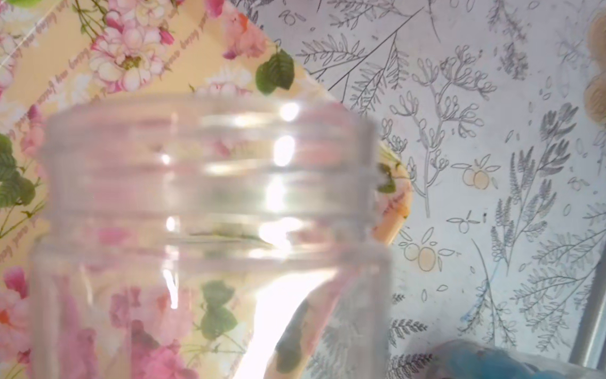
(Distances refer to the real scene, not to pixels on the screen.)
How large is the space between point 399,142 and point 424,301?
86 millimetres

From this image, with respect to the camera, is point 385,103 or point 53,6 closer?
point 53,6

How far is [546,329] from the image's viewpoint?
25.0 cm

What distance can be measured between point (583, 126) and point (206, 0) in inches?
9.71

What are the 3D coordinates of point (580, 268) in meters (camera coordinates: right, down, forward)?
(0.162, 0.048, 0.267)

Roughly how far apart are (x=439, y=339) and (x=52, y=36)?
25.6 cm

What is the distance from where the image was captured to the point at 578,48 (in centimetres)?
29.5

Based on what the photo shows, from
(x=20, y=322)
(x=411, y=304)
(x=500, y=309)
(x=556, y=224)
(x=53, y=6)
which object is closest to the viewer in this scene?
(x=20, y=322)

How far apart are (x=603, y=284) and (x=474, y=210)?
9.7cm

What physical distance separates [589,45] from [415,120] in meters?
0.14

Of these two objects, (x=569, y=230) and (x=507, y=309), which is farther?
(x=569, y=230)

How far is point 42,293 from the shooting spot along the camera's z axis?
134mm

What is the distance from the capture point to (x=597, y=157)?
0.941 feet

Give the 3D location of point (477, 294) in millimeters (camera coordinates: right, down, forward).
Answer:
(96, 59, 235)

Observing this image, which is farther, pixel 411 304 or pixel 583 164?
pixel 583 164

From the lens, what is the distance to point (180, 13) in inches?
7.35

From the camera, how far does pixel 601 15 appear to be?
30.7 centimetres

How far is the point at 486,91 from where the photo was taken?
0.26m

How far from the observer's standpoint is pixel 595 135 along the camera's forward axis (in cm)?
28.9

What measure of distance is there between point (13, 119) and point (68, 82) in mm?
31

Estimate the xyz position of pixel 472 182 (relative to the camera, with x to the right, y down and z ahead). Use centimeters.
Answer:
(9.4, -0.1, 24.6)

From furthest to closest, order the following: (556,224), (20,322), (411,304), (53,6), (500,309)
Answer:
(556,224) > (500,309) > (411,304) > (53,6) > (20,322)

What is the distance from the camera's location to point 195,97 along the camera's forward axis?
7.14 inches
